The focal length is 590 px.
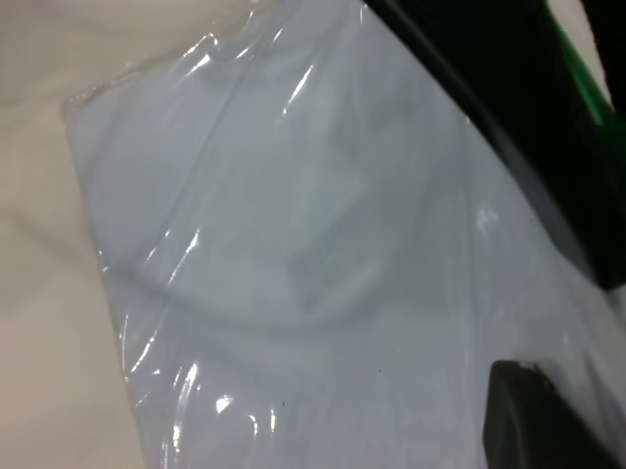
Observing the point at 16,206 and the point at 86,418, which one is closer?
the point at 86,418

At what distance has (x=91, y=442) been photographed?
0.830ft

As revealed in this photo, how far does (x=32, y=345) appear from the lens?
278 mm

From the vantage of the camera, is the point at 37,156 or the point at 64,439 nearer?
the point at 64,439

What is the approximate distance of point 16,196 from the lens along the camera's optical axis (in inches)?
12.44

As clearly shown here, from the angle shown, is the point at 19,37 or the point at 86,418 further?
the point at 19,37

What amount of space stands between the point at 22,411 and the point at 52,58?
199mm

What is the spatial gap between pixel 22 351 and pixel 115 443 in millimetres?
68

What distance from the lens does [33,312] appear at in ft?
0.94

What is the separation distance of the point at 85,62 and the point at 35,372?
6.83 inches

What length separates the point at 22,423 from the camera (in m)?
0.26

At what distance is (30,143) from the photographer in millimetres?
328

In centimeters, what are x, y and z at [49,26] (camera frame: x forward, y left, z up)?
(35.4, 15.2, 12.6)

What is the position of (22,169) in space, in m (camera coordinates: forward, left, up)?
(0.322, 0.153, 0.038)

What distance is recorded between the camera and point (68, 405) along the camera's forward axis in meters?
0.26

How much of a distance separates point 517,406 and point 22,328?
0.25 meters

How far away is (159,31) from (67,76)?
0.191 feet

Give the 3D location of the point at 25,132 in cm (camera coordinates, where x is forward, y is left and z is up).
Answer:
(33.2, 15.6, 5.9)

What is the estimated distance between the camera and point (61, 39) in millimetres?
348

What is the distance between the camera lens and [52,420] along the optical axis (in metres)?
0.26

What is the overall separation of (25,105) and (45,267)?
0.10m
